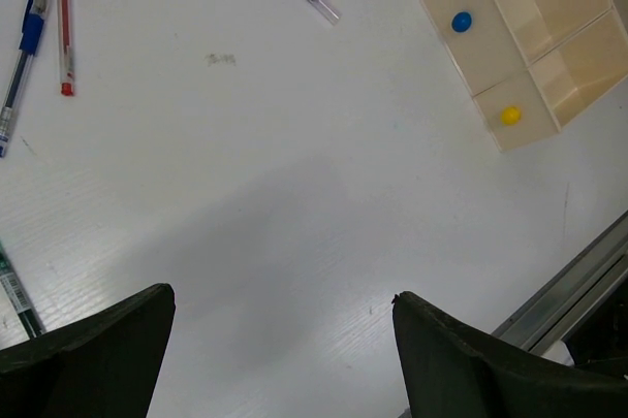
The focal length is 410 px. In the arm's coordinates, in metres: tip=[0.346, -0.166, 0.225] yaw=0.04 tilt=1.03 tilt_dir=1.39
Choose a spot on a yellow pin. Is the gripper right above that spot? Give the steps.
Yellow pin: at (510, 115)
Spot straight below the gripper: (203, 295)
Error right in the image ≈ 0.311 m
Error up in the image ≈ 0.196 m
Image right, in the arm's axes = (cos(yaw), sin(yaw)) = (cos(0.04), sin(0.04)) = (0.999, 0.040)
Image up, in the arm's axes = (-sin(yaw), cos(yaw)) = (-0.040, 0.999)
Move = error right × image right + error up × image up = 0.311 × (0.999, 0.040) + 0.196 × (-0.040, 0.999) = (0.303, 0.208) m
Goal = tip + move = (0.346, -0.166) + (0.303, 0.208) = (0.649, 0.042) m
Distance to move = √(0.303² + 0.208²) = 0.368 m
Lined up (within 0.02 m)? 0.368 ≥ 0.02, so no
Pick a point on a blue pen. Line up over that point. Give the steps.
Blue pen: at (13, 88)
Spot straight below the gripper: (203, 295)
Error right in the image ≈ -0.148 m
Error up in the image ≈ 0.153 m
Image right, in the arm's axes = (cos(yaw), sin(yaw)) = (cos(0.04), sin(0.04)) = (0.999, 0.040)
Image up, in the arm's axes = (-sin(yaw), cos(yaw)) = (-0.040, 0.999)
Move = error right × image right + error up × image up = -0.148 × (0.999, 0.040) + 0.153 × (-0.040, 0.999) = (-0.154, 0.147) m
Goal = tip + move = (0.346, -0.166) + (-0.154, 0.147) = (0.192, -0.019) m
Distance to move = √((-0.154)² + 0.147²) = 0.213 m
Already lined up (within 0.02 m)? 0.213 ≥ 0.02, so no
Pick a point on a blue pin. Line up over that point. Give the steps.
Blue pin: at (462, 21)
Spot straight below the gripper: (203, 295)
Error right in the image ≈ 0.245 m
Error up in the image ≈ 0.284 m
Image right, in the arm's axes = (cos(yaw), sin(yaw)) = (cos(0.04), sin(0.04)) = (0.999, 0.040)
Image up, in the arm's axes = (-sin(yaw), cos(yaw)) = (-0.040, 0.999)
Move = error right × image right + error up × image up = 0.245 × (0.999, 0.040) + 0.284 × (-0.040, 0.999) = (0.233, 0.294) m
Goal = tip + move = (0.346, -0.166) + (0.233, 0.294) = (0.579, 0.128) m
Distance to move = √(0.233² + 0.294²) = 0.375 m
Already lined up (within 0.02 m)? 0.375 ≥ 0.02, so no
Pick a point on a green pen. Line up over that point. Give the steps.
Green pen: at (10, 287)
Spot straight below the gripper: (203, 295)
Error right in the image ≈ -0.140 m
Error up in the image ≈ 0.004 m
Image right, in the arm's axes = (cos(yaw), sin(yaw)) = (cos(0.04), sin(0.04)) = (0.999, 0.040)
Image up, in the arm's axes = (-sin(yaw), cos(yaw)) = (-0.040, 0.999)
Move = error right × image right + error up × image up = -0.140 × (0.999, 0.040) + 0.004 × (-0.040, 0.999) = (-0.140, -0.002) m
Goal = tip + move = (0.346, -0.166) + (-0.140, -0.002) = (0.206, -0.168) m
Distance to move = √((-0.140)² + (-0.002)²) = 0.140 m
Already lined up (within 0.02 m)? 0.140 ≥ 0.02, so no
